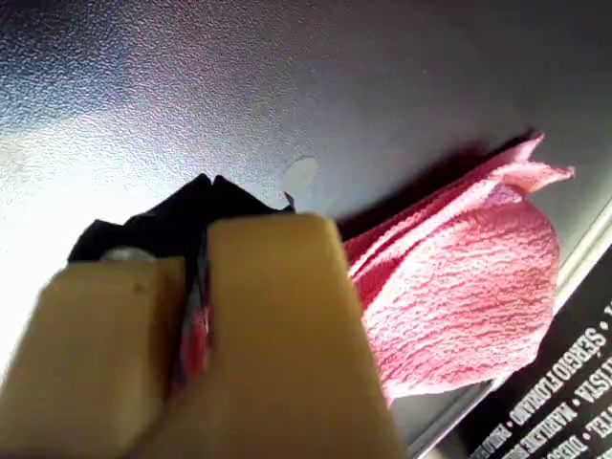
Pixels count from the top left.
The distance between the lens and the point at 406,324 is 0.207 m.
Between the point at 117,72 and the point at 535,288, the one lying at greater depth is the point at 535,288.
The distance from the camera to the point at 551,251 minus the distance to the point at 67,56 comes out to 0.129 m.
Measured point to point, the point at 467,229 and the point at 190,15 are 0.142 m apart.
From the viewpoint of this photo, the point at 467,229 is 0.194 m away.
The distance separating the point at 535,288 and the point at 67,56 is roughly 0.202 m.
